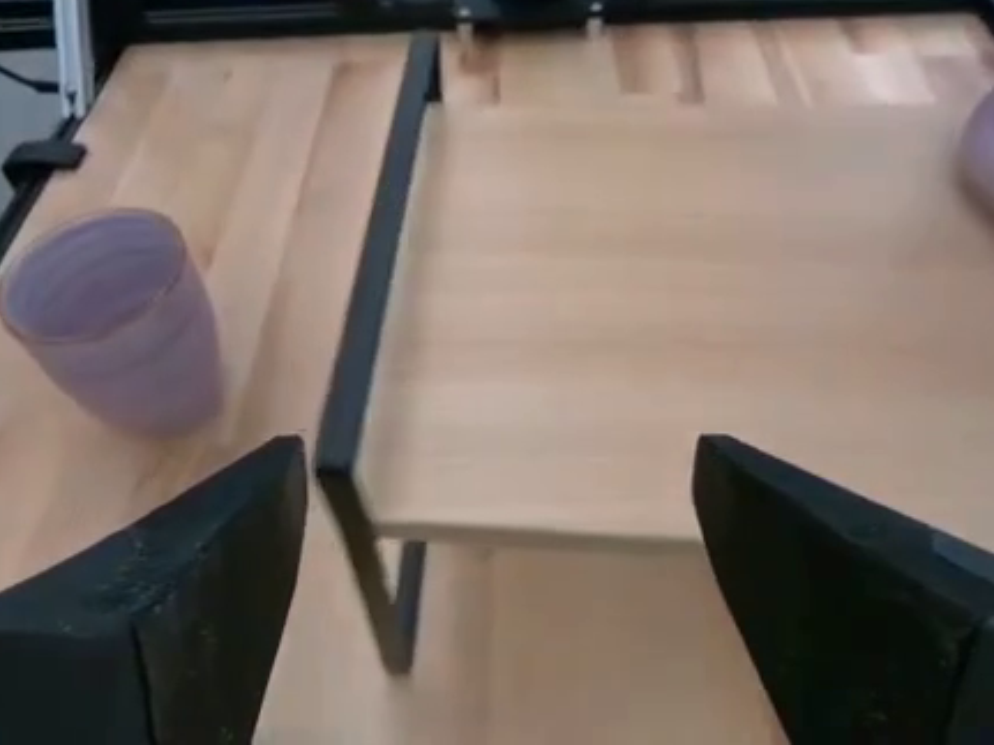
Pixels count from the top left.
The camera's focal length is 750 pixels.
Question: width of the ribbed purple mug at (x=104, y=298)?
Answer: 8.0 cm

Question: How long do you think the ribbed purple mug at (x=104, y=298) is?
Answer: 11.9 cm

